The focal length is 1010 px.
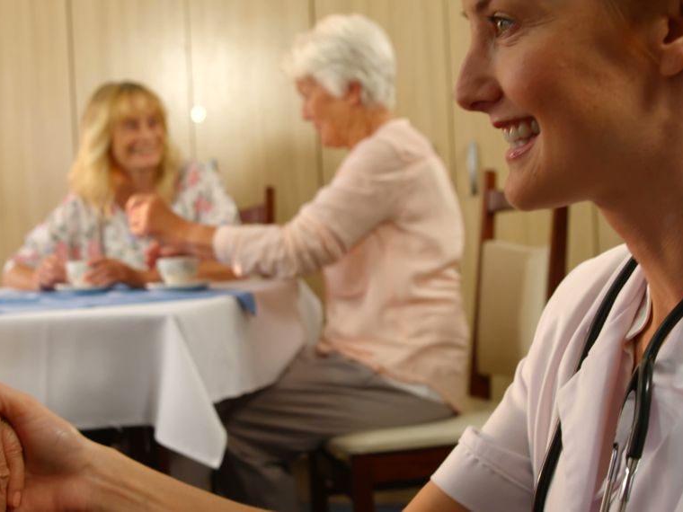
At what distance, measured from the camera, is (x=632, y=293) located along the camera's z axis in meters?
0.90

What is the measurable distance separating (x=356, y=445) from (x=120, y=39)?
2.27 metres

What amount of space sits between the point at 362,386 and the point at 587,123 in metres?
1.60

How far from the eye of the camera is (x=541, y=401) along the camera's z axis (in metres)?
0.93

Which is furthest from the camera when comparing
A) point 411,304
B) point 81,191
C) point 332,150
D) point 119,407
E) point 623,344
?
point 332,150

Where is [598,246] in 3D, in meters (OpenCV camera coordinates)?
(0.90, -0.03, 3.59)

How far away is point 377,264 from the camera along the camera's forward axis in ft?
8.02

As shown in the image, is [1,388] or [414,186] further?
[414,186]

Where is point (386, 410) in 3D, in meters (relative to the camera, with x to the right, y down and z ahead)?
(0.10, 0.35, 2.27)

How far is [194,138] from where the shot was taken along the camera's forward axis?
3.81 m

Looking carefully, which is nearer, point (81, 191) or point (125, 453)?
point (125, 453)

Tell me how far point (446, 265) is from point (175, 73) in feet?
5.93

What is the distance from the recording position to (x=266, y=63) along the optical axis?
380 cm

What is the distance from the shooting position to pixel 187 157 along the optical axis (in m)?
3.81

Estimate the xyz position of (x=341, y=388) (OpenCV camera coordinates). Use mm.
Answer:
(1, 304, 2312)

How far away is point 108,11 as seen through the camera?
3.84 metres

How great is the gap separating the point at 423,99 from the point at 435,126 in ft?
0.36

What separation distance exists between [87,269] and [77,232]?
67 cm

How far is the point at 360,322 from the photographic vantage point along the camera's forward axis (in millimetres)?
2416

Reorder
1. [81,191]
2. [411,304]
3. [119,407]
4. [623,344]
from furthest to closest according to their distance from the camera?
[81,191]
[411,304]
[119,407]
[623,344]

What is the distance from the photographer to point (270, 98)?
3.80 metres

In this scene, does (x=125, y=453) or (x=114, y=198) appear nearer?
(x=125, y=453)

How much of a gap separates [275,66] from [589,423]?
123 inches
